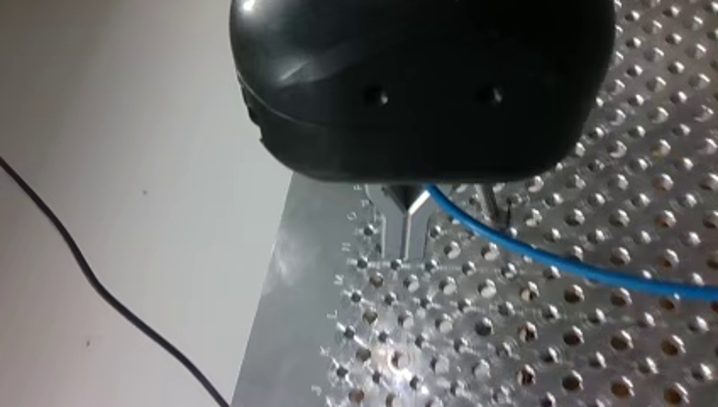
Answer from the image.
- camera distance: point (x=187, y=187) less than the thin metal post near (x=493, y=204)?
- no
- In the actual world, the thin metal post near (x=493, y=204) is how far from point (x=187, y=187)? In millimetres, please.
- 1280 millimetres
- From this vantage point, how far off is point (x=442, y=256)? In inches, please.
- 11.1 inches
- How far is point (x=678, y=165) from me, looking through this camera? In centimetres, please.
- 26.0 centimetres
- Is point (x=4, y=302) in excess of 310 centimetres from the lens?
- no
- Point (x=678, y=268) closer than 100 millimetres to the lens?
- no
